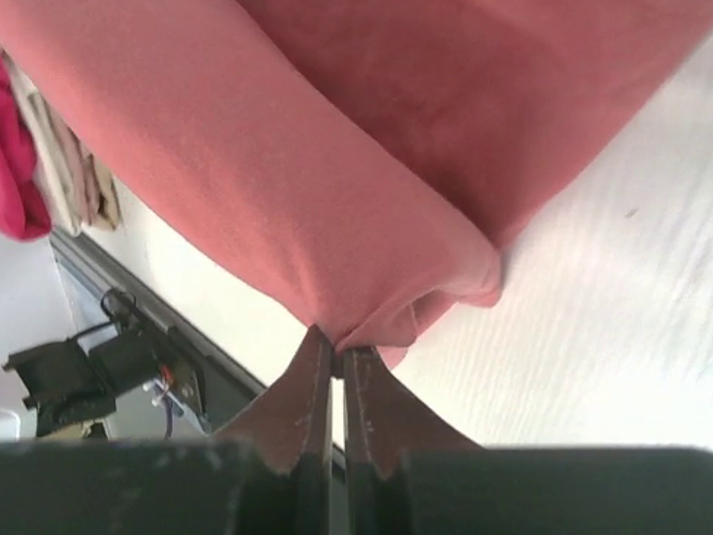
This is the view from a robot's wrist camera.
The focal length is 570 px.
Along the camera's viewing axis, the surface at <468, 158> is 23.6cm out.
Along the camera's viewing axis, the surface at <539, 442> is 28.1cm out.
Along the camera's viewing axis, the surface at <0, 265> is 79.7cm out.
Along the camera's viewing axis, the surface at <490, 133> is 22.7cm out.
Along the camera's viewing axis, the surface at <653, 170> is 19.3cm out.
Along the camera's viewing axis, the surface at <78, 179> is 51.6cm out.
